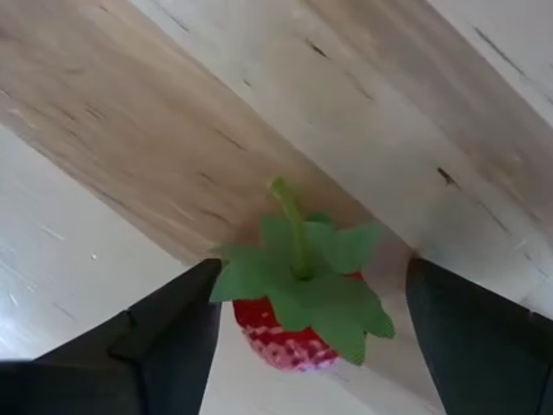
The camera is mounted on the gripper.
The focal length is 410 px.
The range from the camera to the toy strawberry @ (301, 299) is 87 mm.
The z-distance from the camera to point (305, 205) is 105 mm.
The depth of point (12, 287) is 117 mm.
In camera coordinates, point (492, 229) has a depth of 104 mm.
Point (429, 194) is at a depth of 102 mm.
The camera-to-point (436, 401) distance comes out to 119 mm.
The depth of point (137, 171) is 105 mm.
